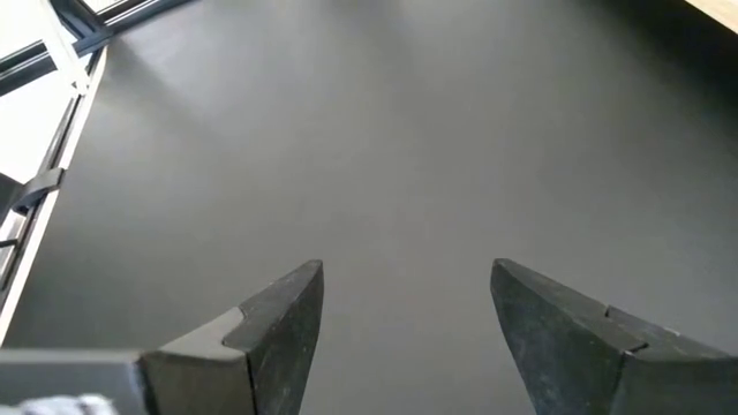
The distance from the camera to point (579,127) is 8.5 inches.
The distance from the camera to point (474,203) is 8.3 inches.
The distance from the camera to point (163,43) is 18.3 inches.
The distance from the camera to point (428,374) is 6.9 inches.
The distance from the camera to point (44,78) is 20.9 inches.
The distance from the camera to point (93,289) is 10.9 inches.
